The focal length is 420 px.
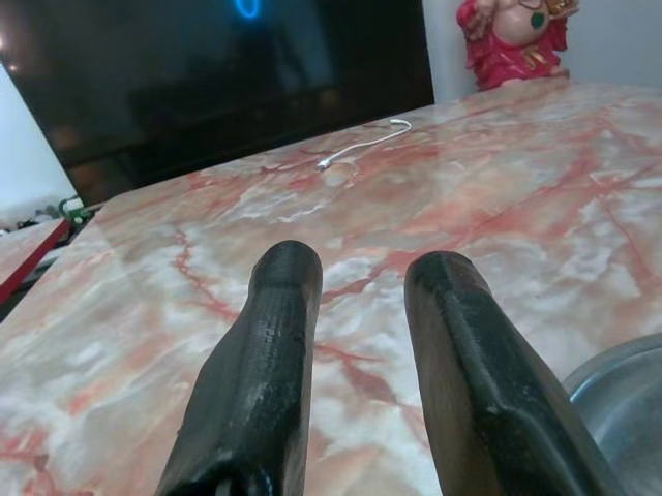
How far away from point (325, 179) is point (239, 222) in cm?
14.0

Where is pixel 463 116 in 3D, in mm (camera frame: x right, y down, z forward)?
(221, -223, 699)

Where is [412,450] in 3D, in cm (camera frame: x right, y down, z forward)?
(4.0, 9.9, 20.6)

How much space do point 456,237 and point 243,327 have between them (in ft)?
1.054

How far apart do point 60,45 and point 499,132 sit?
1027 millimetres

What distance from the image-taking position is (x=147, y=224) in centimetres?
60.1

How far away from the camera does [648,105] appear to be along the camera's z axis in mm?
543

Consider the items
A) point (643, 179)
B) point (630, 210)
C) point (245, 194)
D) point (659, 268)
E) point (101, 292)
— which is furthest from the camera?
point (245, 194)

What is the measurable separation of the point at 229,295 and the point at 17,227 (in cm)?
129.9

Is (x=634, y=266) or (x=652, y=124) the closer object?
(x=634, y=266)

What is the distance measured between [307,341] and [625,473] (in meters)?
0.163

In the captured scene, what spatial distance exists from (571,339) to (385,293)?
0.127m

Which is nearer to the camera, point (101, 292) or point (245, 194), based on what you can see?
point (101, 292)

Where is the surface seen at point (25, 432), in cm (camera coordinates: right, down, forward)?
(-20.8, 12.5, 28.3)

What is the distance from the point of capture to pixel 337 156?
0.663 meters

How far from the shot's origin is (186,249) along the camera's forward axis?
48.6 centimetres

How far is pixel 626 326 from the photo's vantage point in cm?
23.9

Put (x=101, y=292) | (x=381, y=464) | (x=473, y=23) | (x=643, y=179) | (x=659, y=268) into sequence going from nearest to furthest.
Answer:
(x=381, y=464), (x=659, y=268), (x=643, y=179), (x=101, y=292), (x=473, y=23)

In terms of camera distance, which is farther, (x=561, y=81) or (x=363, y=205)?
(x=561, y=81)

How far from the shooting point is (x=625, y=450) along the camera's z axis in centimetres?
16.5

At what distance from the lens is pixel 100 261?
51.6 centimetres

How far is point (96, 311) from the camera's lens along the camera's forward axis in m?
0.409

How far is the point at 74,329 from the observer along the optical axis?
15.31 inches
